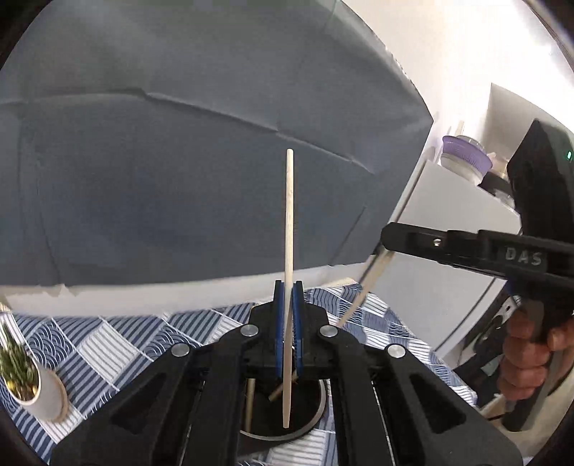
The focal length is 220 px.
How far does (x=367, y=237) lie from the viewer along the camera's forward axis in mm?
729

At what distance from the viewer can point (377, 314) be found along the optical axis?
1.768 ft

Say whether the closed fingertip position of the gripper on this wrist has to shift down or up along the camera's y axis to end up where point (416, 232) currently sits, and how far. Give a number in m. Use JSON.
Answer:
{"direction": "up", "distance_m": 0.035}

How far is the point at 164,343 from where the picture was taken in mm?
268

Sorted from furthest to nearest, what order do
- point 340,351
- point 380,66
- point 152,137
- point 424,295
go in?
point 424,295, point 380,66, point 152,137, point 340,351

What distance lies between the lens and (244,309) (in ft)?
1.322

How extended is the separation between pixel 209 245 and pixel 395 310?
2.579 ft

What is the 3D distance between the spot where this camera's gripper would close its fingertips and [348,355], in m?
0.071

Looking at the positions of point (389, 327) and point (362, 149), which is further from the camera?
point (389, 327)

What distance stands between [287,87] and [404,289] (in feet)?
2.686

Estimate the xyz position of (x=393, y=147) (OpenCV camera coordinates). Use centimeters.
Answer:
(30.2, -24.4, 53.7)

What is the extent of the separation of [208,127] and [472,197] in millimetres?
834

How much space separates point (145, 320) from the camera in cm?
28.1

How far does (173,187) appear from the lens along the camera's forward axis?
0.921ft

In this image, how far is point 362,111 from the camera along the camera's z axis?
1.305 feet

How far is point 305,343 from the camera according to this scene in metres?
0.073

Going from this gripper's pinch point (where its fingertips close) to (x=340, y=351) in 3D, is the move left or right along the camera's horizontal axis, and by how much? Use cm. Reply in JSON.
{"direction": "right", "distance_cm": 1.9}

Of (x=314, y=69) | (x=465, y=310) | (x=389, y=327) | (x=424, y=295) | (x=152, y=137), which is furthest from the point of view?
(x=424, y=295)

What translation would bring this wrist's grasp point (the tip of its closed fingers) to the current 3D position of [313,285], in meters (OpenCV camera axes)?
(0.081, 0.124, 0.527)

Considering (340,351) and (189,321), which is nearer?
(340,351)

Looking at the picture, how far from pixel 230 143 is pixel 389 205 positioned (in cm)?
60.5

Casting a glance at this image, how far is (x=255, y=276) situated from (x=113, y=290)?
0.314 meters

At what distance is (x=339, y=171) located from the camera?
46.0 cm

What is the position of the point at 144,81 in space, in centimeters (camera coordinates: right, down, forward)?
(-17.0, -18.3, 17.5)

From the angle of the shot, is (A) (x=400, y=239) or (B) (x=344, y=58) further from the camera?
(B) (x=344, y=58)

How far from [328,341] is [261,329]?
0.027 meters

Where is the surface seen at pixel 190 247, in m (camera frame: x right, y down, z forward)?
(-0.165, 0.024, 0.354)
